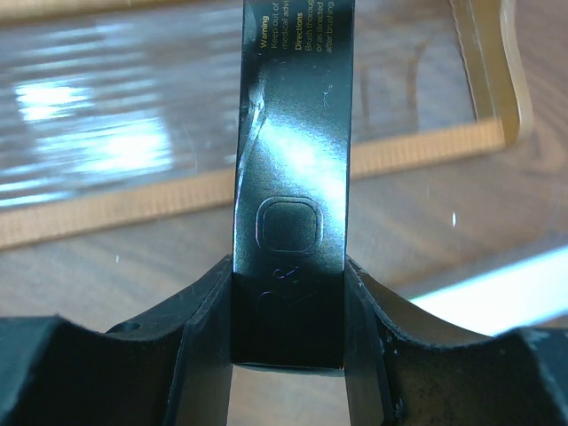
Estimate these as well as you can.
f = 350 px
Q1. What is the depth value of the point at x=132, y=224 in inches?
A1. Estimated at 9.1 in.

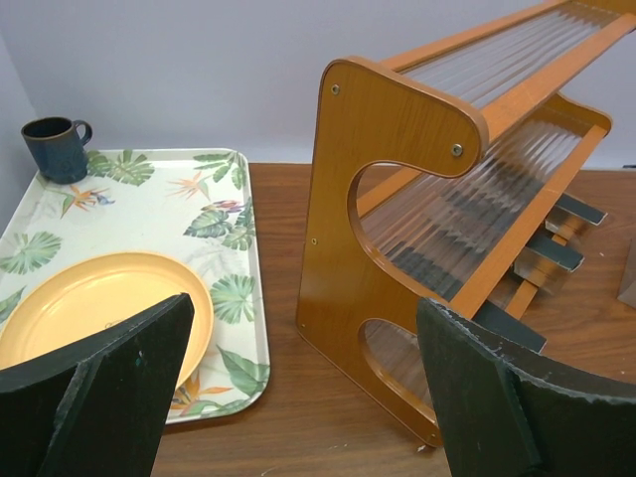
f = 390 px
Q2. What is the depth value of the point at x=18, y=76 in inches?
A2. Estimated at 22.1 in.

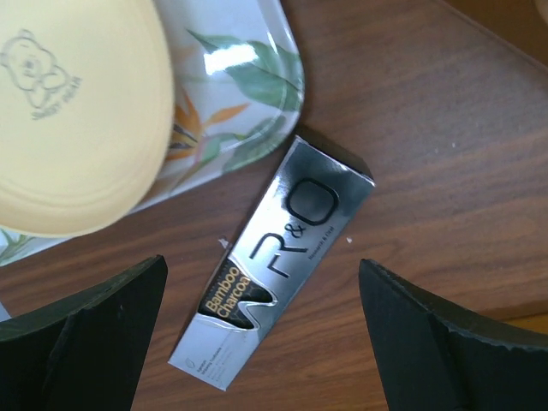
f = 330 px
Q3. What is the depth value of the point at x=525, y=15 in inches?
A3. Estimated at 5.3 in.

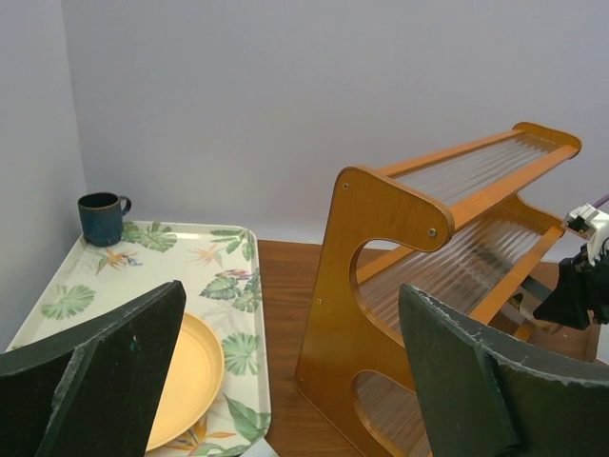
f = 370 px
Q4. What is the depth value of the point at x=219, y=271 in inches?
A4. Estimated at 25.1 in.

